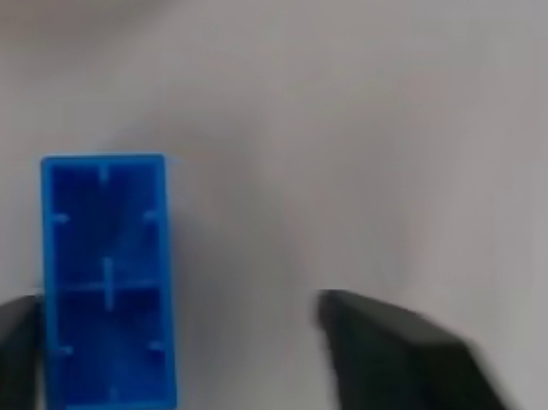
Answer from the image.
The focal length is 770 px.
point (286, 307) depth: 11.0cm
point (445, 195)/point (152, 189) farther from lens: point (445, 195)
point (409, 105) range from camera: 12.4cm
